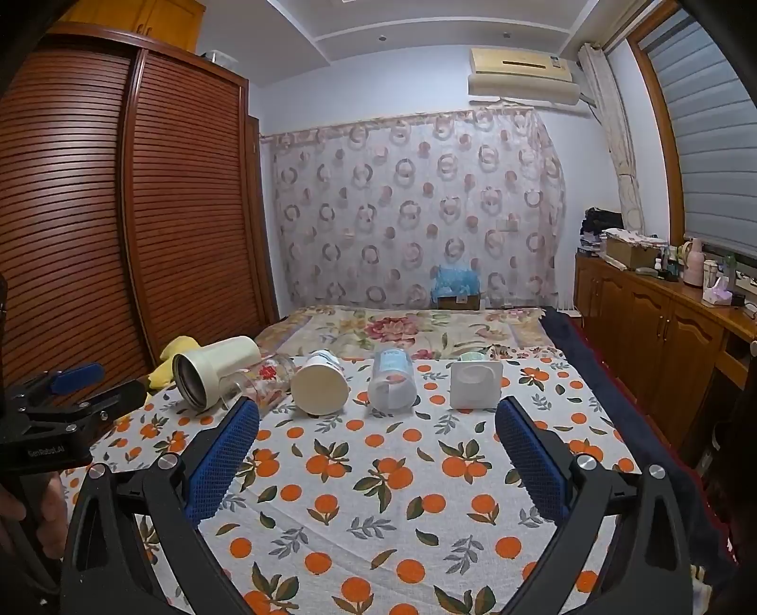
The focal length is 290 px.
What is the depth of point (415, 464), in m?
0.26
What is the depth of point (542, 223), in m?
1.82
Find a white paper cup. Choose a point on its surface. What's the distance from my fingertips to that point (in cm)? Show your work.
Where the fingertips would meet: at (379, 399), depth ≈ 12.9 cm
White paper cup: at (319, 385), depth ≈ 34.4 cm
Forward = object depth − fingertip depth = 34.4 − 12.9 = 21.5 cm
Right of the fingertips ≈ -7.1 cm
Down from the fingertips ≈ 4.4 cm
Distance = √(forward² + right² + down²) = √(21.5² + (-7.1)² + 4.4²) = 23.1 cm
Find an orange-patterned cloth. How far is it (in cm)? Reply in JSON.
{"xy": [358, 509], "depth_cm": 21.3}
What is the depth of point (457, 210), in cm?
200.1
